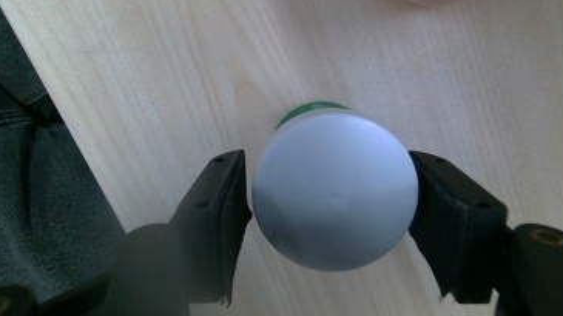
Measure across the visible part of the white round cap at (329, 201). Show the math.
True size ≈ 3.7 cm
Edges: (299, 262), (370, 121)
Apparent size = √((370 − 299)² + (262 − 121)²) = 158 px
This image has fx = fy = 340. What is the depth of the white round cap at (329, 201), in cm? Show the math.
Distance = focal length × true size ÷ apparent size = 340 × 3.7 ÷ 158 = 8.0 cm
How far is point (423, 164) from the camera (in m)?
0.09
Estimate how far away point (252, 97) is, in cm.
13.1
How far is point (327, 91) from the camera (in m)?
0.13
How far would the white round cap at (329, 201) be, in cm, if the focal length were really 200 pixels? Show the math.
Distance = focal length × true size ÷ apparent size = 200 × 3.7 ÷ 158 = 4.7 cm
